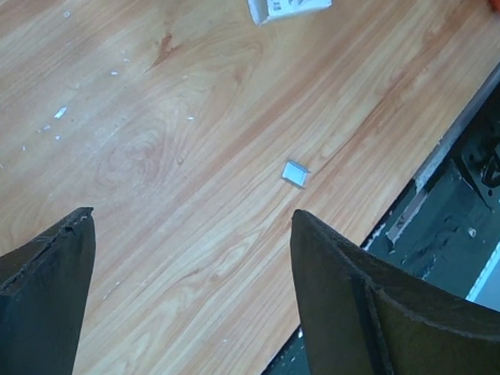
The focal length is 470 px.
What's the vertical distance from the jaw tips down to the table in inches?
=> The drop is 4.9 inches.
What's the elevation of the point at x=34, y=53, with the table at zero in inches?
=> It's 0.0 inches up.
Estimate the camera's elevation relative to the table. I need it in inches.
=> It's 10.2 inches up.
